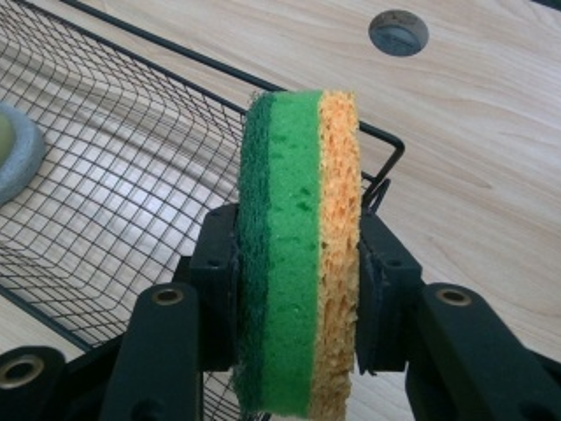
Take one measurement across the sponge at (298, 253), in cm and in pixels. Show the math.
Physical size ≈ 2.5 cm
Endpoints: (243, 253), (357, 255)
Size in the image = √((357 − 243)² + (255 − 253)²) = 114 px
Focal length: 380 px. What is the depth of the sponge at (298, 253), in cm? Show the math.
Distance from the camera = focal length × physical size ÷ size in the image = 380 × 2.5 ÷ 114 = 8.3 cm
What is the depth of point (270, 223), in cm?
8.2
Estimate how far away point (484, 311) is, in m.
0.068
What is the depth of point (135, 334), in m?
0.062
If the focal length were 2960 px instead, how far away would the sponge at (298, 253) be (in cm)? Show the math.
Distance from the camera = focal length × physical size ÷ size in the image = 2960 × 2.5 ÷ 114 = 64.9 cm
